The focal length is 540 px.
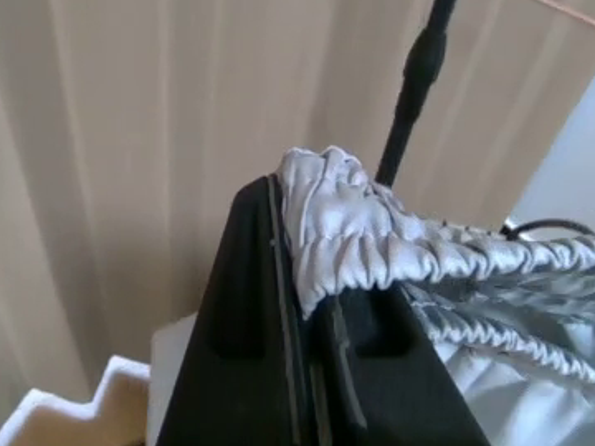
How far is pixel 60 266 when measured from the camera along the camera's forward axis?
814 millimetres

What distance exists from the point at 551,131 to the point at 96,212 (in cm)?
104.9

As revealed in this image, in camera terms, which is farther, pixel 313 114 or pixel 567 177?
pixel 567 177

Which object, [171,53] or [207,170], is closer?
[171,53]

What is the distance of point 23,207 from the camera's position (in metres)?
0.709

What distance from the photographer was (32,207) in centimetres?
70.8

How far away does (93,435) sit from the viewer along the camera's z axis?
1.030 meters

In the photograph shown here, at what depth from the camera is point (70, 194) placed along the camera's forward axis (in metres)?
0.773

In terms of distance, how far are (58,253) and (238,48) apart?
407 mm

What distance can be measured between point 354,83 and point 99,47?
399 millimetres

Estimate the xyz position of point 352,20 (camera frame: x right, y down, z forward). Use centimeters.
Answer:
(7.9, -28.9, 77.8)

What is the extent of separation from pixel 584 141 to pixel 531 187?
184mm

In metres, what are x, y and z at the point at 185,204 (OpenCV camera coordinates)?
(-0.180, -0.032, 0.872)

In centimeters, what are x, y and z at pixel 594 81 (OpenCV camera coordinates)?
(64.9, -31.1, 123.9)

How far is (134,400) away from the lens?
110.2cm

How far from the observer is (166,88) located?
684mm

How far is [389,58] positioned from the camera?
85.5 centimetres

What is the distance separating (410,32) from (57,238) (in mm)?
619

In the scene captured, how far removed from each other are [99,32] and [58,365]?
0.635m

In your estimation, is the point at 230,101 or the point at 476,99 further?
the point at 476,99

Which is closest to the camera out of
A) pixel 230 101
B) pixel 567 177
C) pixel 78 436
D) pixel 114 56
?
pixel 114 56

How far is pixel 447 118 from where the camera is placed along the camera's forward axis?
3.428ft

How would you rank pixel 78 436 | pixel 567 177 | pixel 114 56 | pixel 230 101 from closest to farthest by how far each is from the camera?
pixel 114 56
pixel 230 101
pixel 78 436
pixel 567 177
